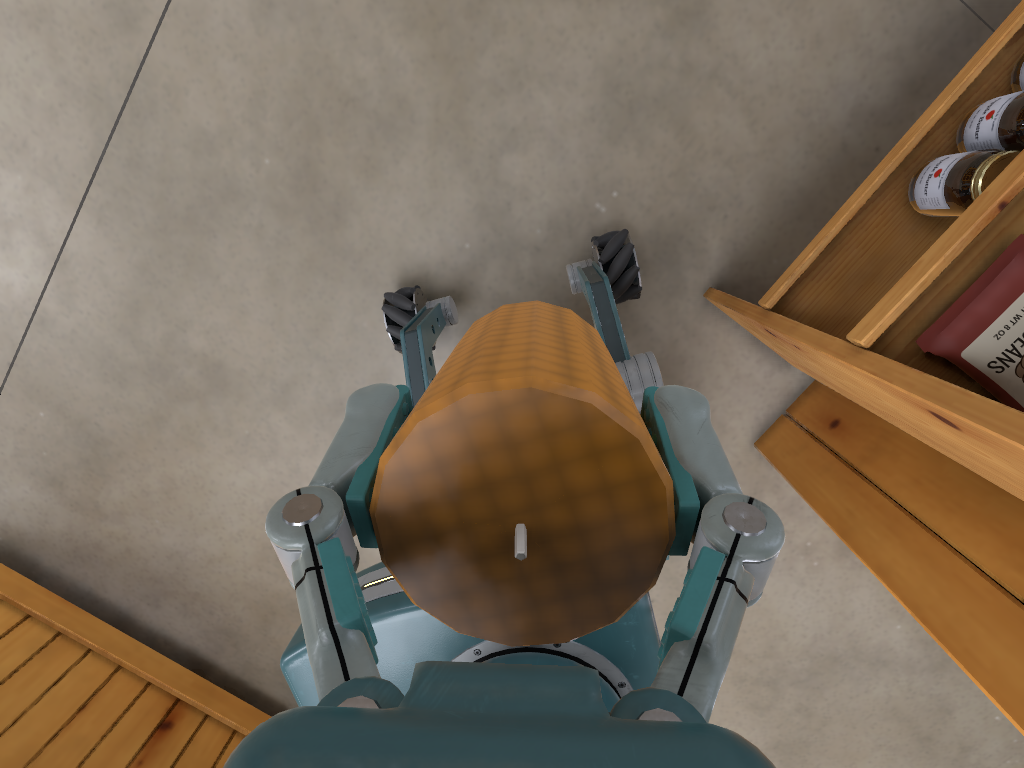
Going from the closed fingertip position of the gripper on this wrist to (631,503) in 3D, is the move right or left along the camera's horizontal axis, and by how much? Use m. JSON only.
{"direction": "right", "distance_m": 0.017}

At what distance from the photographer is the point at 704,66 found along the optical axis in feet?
3.321

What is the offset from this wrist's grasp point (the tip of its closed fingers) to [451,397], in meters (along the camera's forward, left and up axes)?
(-0.032, 0.013, 0.008)

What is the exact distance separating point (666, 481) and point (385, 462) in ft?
0.155

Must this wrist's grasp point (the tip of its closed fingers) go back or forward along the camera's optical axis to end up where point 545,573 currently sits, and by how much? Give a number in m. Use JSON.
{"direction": "back", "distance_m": 0.024}

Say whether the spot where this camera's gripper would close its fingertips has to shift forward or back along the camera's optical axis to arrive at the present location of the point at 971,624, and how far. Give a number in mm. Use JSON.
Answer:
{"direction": "forward", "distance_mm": 511}

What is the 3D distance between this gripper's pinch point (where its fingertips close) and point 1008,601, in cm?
78.5

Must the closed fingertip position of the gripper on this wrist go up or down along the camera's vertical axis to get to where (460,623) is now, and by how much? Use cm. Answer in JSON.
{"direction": "down", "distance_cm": 3.4}

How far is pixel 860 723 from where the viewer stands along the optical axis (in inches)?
56.67

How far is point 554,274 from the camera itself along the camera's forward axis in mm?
1139

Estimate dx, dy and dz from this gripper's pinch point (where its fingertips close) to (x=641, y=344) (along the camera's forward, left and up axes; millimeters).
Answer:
(1053, -279, 96)

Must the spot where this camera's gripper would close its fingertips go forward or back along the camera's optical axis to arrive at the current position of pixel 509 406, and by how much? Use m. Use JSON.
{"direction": "back", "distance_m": 0.033}

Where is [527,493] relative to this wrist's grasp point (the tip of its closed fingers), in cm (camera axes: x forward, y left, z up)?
(-2.8, 0.0, -0.8)

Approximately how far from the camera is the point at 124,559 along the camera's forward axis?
1.413m

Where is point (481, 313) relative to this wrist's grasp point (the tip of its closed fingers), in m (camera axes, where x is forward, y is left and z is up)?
(1.052, 0.069, 0.163)

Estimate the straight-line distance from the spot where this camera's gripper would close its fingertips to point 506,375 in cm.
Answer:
3.3

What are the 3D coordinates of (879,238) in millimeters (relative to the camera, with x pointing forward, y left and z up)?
(804, -548, 217)

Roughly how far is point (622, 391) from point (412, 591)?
0.054m

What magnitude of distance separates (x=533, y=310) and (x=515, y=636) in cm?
8.2

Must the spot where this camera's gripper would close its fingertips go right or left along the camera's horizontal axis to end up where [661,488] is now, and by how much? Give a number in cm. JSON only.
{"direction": "right", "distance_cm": 2.2}
